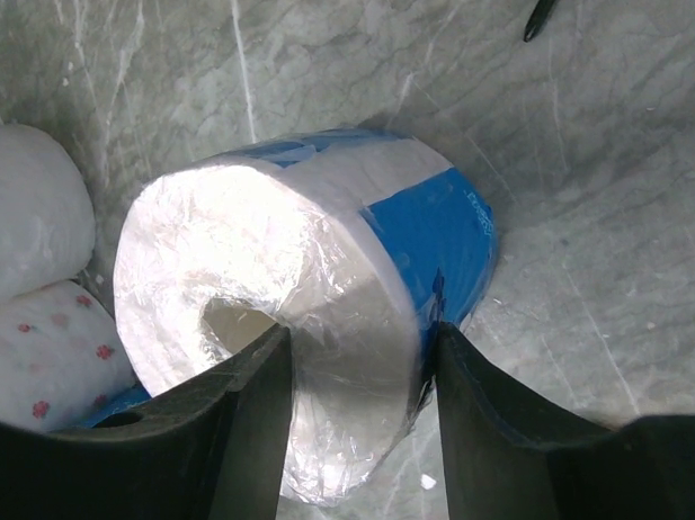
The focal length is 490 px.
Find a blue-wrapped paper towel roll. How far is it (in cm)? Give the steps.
Position in the image: (321, 231)
Edges: (164, 175), (421, 369)
Size in pixels = sqrt((421 - 164)^2 + (369 - 175)^2) = 322 px
True size: about 8.8 cm
Depth = focal length * true size / size in pixels = 490 * 8.8 / 322 = 13.4 cm
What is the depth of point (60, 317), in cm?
30.4
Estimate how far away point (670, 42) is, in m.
0.168
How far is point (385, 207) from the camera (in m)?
0.137
